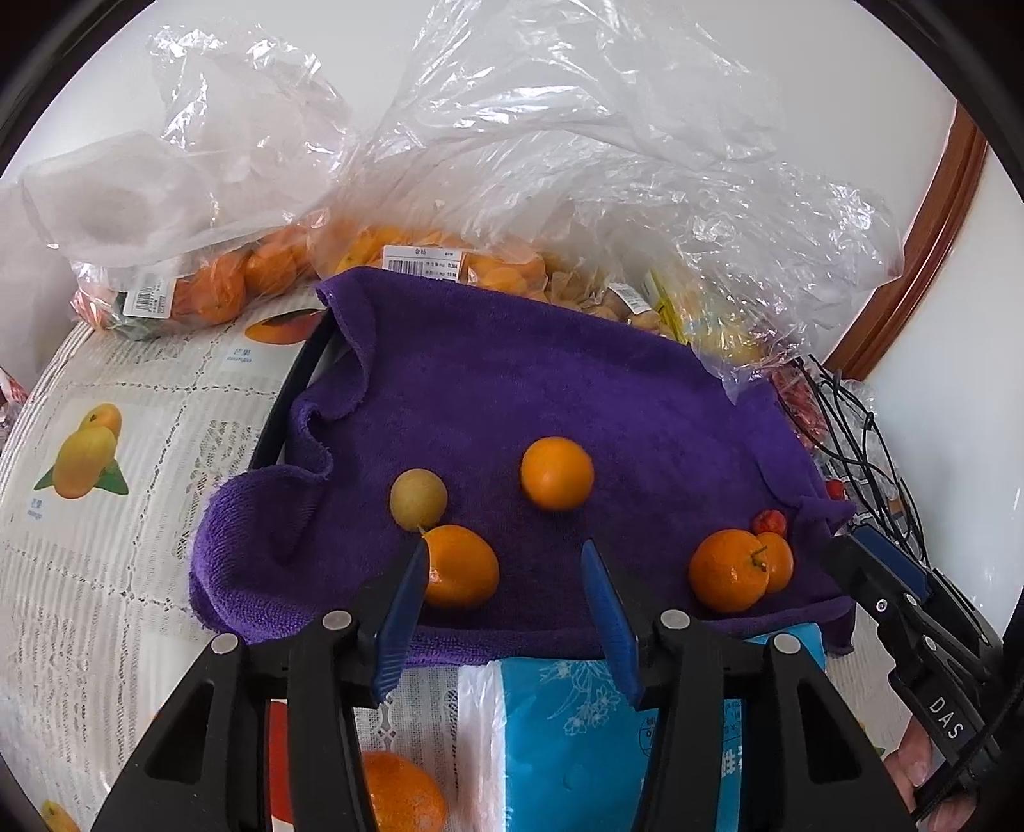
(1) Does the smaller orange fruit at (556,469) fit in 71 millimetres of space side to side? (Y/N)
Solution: Y
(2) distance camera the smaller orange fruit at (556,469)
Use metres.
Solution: The smaller orange fruit at (556,469) sits about 0.172 metres away.
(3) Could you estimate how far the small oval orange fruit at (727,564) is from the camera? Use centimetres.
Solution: Its depth is about 15.9 centimetres.
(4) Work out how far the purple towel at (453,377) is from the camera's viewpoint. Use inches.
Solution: It's about 8.9 inches away.
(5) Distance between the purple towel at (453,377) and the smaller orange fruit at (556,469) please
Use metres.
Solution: Estimated: 0.091 metres.
